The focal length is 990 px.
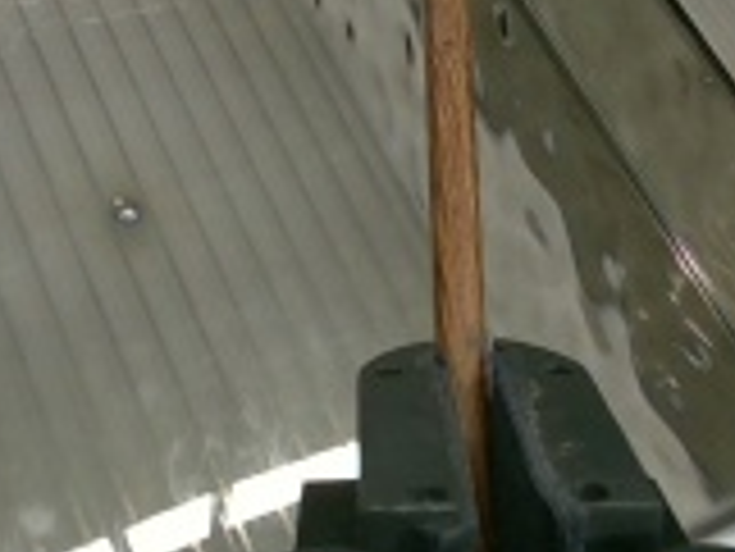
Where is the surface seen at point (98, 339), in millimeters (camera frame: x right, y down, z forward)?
(-62, 15, 229)

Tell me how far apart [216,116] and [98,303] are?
0.07 meters

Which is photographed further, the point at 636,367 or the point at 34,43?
the point at 34,43

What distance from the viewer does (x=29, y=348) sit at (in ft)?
0.73

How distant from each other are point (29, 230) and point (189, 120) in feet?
0.17

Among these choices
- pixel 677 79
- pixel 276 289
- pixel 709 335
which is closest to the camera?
pixel 709 335

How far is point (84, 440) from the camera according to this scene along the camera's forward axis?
0.708 ft

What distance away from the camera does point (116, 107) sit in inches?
10.45

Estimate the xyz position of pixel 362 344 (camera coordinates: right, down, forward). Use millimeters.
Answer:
(-1, 17, 245)

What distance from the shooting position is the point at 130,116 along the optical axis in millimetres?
265

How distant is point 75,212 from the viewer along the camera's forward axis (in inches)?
9.67

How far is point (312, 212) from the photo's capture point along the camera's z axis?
0.26m

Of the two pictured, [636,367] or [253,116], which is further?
[253,116]

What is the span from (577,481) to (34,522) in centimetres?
15.7

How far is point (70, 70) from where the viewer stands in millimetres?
268

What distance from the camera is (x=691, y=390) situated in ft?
0.63

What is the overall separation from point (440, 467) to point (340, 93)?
0.711 feet
